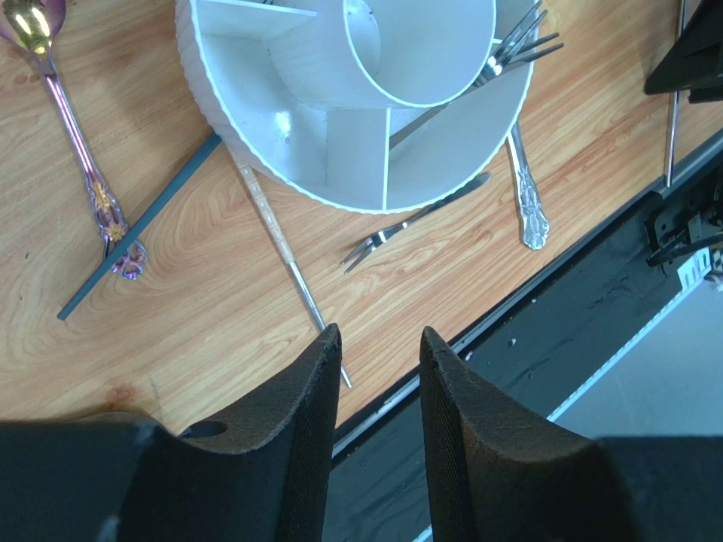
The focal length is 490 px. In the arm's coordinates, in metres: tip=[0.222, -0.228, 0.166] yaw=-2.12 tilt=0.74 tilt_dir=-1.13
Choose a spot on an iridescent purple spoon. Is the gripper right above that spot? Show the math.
Iridescent purple spoon: at (25, 28)
Spot straight below the gripper: (260, 240)
Gap right in the image: about -0.097 m
Gap up in the image: about 0.103 m
Image right, in the arm's axes = (cos(yaw), sin(yaw)) = (cos(-2.12), sin(-2.12)) = (-0.522, -0.853)
Image up, in the arm's axes = (-sin(yaw), cos(yaw)) = (0.853, -0.522)
Move = gap right * image right + gap up * image up = -0.097 * (-0.522, -0.853) + 0.103 * (0.853, -0.522) = (0.138, 0.029) m
Goal = tip + move = (0.222, -0.228) + (0.138, 0.029) = (0.360, -0.199) m
Length of the move = sqrt(0.138^2 + 0.029^2) = 0.141 m
Lined up (within 0.02 m)? 0.141 >= 0.02, so no
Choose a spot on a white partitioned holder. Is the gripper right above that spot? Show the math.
White partitioned holder: at (316, 72)
Spot straight below the gripper: (260, 240)
Gap right in the image: about 0.012 m
Gap up in the image: about 0.085 m
Image right, in the arm's axes = (cos(yaw), sin(yaw)) = (cos(-2.12), sin(-2.12)) = (-0.522, -0.853)
Image up, in the arm's axes = (-sin(yaw), cos(yaw)) = (0.853, -0.522)
Move = gap right * image right + gap up * image up = 0.012 * (-0.522, -0.853) + 0.085 * (0.853, -0.522) = (0.066, -0.055) m
Goal = tip + move = (0.222, -0.228) + (0.066, -0.055) = (0.288, -0.283) m
Length of the move = sqrt(0.066^2 + (-0.055)^2) = 0.086 m
Lined up (within 0.02 m)? 0.086 >= 0.02, so no
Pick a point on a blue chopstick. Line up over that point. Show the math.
Blue chopstick: at (169, 189)
Spot straight below the gripper: (260, 240)
Gap right in the image: about -0.047 m
Gap up in the image: about 0.033 m
Image right, in the arm's axes = (cos(yaw), sin(yaw)) = (cos(-2.12), sin(-2.12)) = (-0.522, -0.853)
Image up, in the arm's axes = (-sin(yaw), cos(yaw)) = (0.853, -0.522)
Move = gap right * image right + gap up * image up = -0.047 * (-0.522, -0.853) + 0.033 * (0.853, -0.522) = (0.053, 0.023) m
Goal = tip + move = (0.222, -0.228) + (0.053, 0.023) = (0.275, -0.205) m
Length of the move = sqrt(0.053^2 + 0.023^2) = 0.058 m
Lined up before the move (within 0.02 m)? 0.058 >= 0.02, so no
